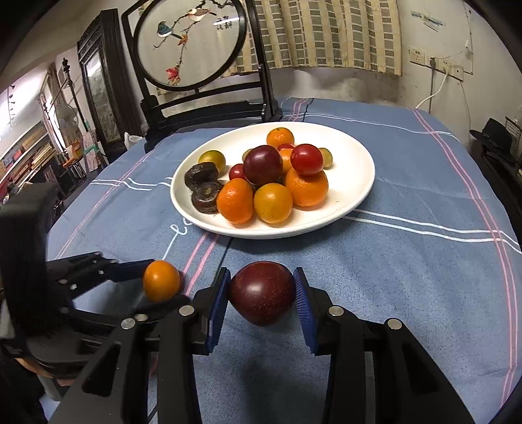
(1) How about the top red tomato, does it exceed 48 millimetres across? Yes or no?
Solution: no
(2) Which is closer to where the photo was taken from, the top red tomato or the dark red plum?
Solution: dark red plum
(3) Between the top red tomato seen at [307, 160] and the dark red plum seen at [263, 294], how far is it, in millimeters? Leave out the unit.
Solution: 118
